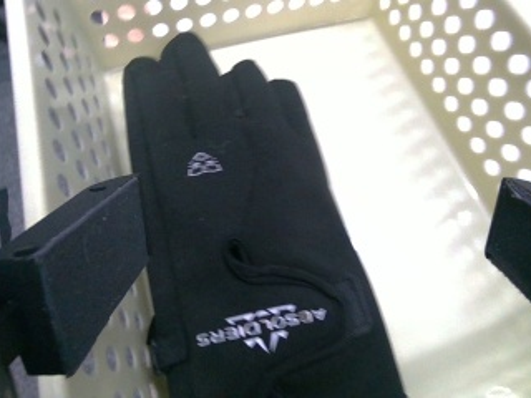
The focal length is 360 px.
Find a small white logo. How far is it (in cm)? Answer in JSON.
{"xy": [276, 319], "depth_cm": 14.1}
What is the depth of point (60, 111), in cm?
14.4
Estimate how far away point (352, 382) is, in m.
0.142
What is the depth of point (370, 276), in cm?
18.4
